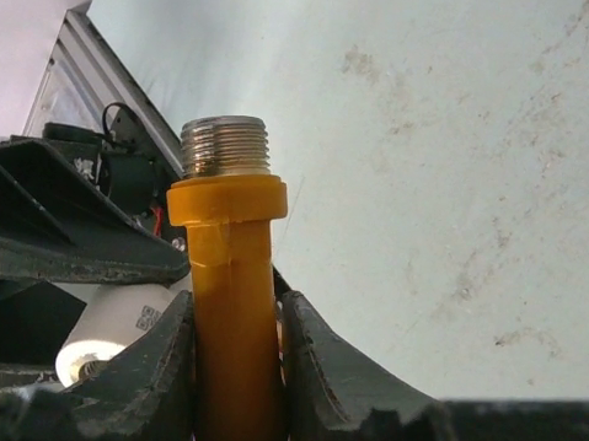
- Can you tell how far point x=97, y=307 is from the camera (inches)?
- The depth of point x=97, y=307 is 6 in.
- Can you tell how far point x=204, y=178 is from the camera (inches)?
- The depth of point x=204, y=178 is 5 in.
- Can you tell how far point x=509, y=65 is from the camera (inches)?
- The depth of point x=509, y=65 is 13 in.
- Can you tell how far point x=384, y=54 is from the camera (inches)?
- The depth of point x=384, y=54 is 15 in.
